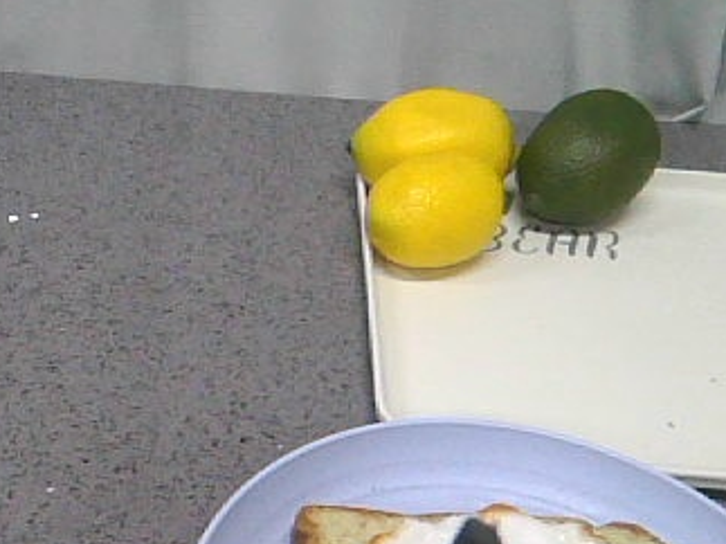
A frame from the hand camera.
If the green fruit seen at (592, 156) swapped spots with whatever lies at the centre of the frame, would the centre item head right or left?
Right
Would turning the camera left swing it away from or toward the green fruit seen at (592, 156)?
Away from
